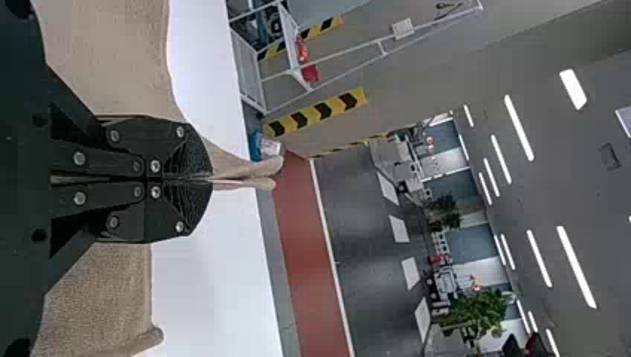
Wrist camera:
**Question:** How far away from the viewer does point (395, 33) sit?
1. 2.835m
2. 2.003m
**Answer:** 2.

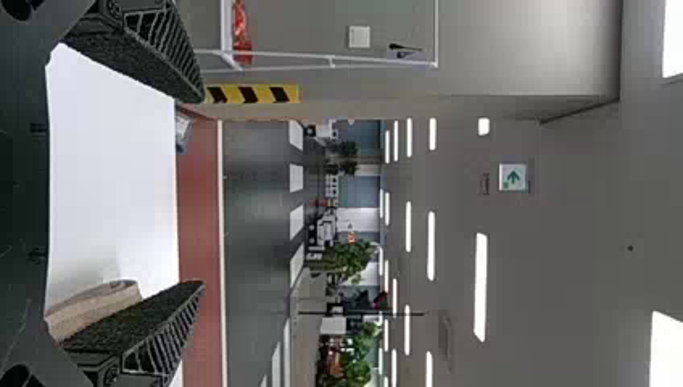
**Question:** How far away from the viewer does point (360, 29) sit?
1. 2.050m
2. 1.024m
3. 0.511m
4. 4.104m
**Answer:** 1.

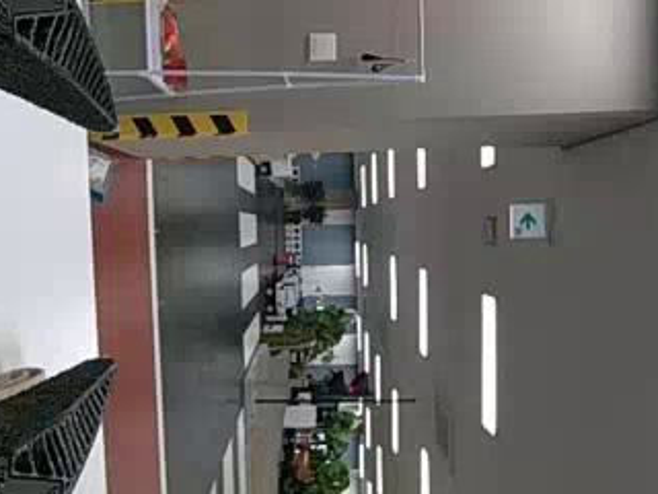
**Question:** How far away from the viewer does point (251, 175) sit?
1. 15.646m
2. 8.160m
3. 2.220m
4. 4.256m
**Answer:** 2.

